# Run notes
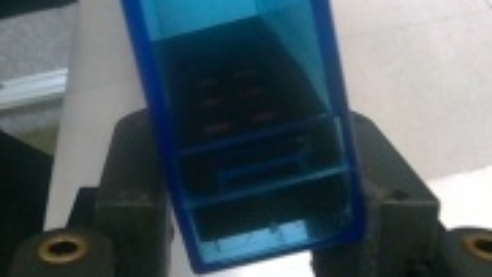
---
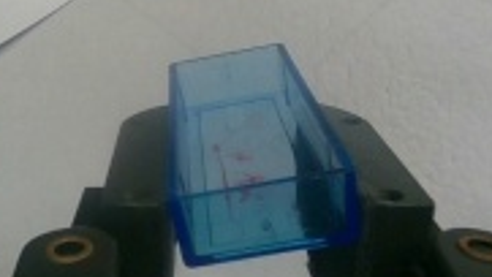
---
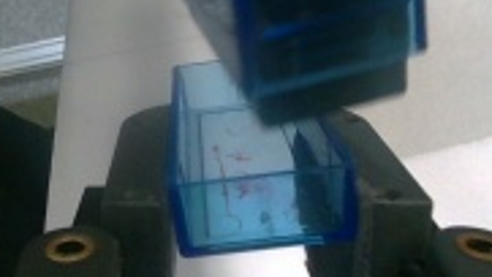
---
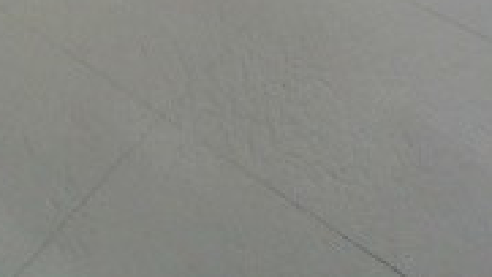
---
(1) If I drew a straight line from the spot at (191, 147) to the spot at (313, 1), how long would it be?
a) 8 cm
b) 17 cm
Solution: a
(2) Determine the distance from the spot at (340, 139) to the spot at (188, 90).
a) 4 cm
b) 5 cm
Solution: b
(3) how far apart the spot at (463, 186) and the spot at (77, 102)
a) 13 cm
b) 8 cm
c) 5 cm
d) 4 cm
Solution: a
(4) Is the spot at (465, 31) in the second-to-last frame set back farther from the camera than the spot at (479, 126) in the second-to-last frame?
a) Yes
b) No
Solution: a
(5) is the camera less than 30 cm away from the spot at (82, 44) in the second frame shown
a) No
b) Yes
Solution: b
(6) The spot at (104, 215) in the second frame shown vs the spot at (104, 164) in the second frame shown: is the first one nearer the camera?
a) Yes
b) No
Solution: a
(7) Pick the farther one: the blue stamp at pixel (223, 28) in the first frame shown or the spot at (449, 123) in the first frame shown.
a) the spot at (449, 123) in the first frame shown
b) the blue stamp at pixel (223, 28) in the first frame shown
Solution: a
